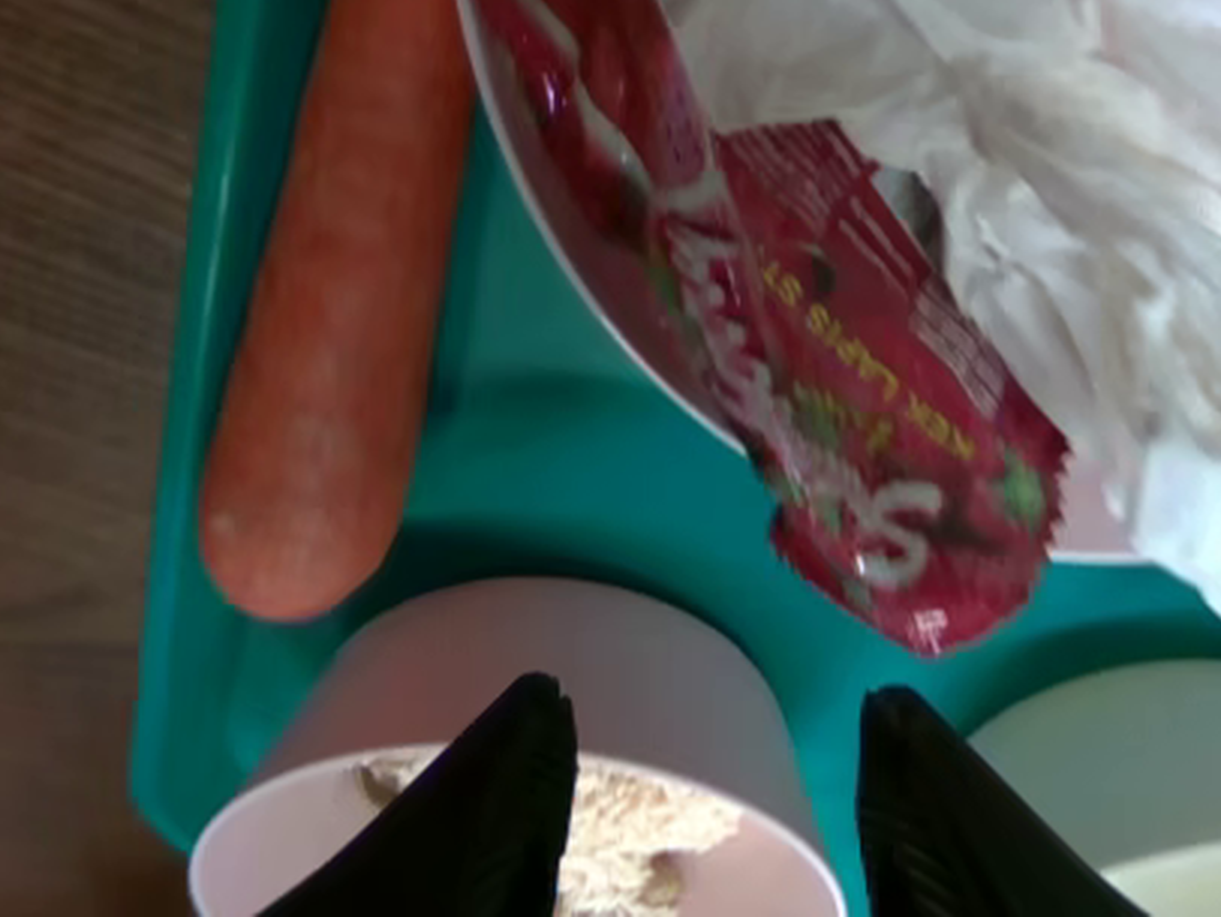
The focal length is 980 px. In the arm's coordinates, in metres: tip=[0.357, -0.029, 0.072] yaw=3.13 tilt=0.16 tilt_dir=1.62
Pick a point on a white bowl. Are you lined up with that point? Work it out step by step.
White bowl: at (678, 720)
Where the gripper would land: (711, 403)
Error right in the image ≈ -0.005 m
Error up in the image ≈ -0.057 m
Image right, in the arm's axes = (cos(yaw), sin(yaw)) = (cos(3.13), sin(3.13)) = (-1.000, 0.012)
Image up, in the arm's axes = (-sin(yaw), cos(yaw)) = (-0.012, -1.000)
Move = error right × image right + error up × image up = -0.005 × (-1.000, 0.012) + (-0.057) × (-0.012, -1.000) = (0.006, 0.057) m
Goal = tip + move = (0.357, -0.029) + (0.006, 0.057) = (0.363, 0.028) m
Distance to move = √(0.006² + 0.057²) = 0.057 m
Lined up (within 0.02 m)? 0.057 ≥ 0.02, so no
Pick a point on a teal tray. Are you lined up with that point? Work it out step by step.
Teal tray: at (557, 434)
Where the gripper would land: (711, 403)
Error right in the image ≈ -0.027 m
Error up in the image ≈ -0.025 m
Image right, in the arm's axes = (cos(yaw), sin(yaw)) = (cos(3.13), sin(3.13)) = (-1.000, 0.012)
Image up, in the arm's axes = (-sin(yaw), cos(yaw)) = (-0.012, -1.000)
Move = error right × image right + error up × image up = -0.027 × (-1.000, 0.012) + (-0.025) × (-0.012, -1.000) = (0.027, 0.025) m
Goal = tip + move = (0.357, -0.029) + (0.027, 0.025) = (0.384, -0.004) m
Distance to move = √(0.027² + 0.025²) = 0.037 m
Lined up (within 0.02 m)? 0.037 ≥ 0.02, so no
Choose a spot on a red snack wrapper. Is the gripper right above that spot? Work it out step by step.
Red snack wrapper: at (885, 422)
Where the gripper would land: (711, 403)
Error right in the image ≈ 0.020 m
Error up in the image ≈ 0.014 m
Image right, in the arm's axes = (cos(yaw), sin(yaw)) = (cos(3.13), sin(3.13)) = (-1.000, 0.012)
Image up, in the arm's axes = (-sin(yaw), cos(yaw)) = (-0.012, -1.000)
Move = error right × image right + error up × image up = 0.020 × (-1.000, 0.012) + 0.014 × (-0.012, -1.000) = (-0.020, -0.014) m
Goal = tip + move = (0.357, -0.029) + (-0.020, -0.014) = (0.337, -0.043) m
Distance to move = √((-0.020)² + (-0.014)²) = 0.024 m
Lined up (within 0.02 m)? 0.024 ≥ 0.02, so no
